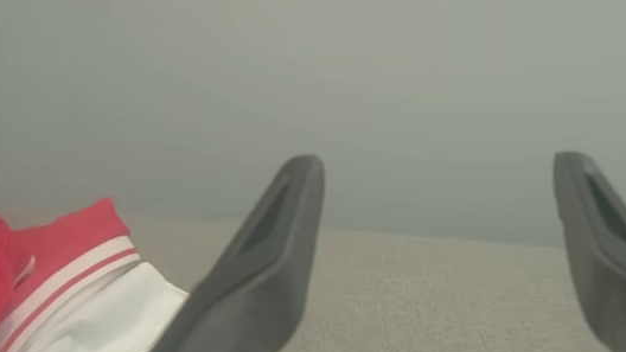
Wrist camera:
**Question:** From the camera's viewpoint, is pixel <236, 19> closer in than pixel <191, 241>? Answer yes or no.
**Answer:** No.

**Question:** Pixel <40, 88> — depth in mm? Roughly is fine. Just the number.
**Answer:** 741

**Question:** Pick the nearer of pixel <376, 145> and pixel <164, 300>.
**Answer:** pixel <164, 300>

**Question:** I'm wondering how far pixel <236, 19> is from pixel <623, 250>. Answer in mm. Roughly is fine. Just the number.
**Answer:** 664

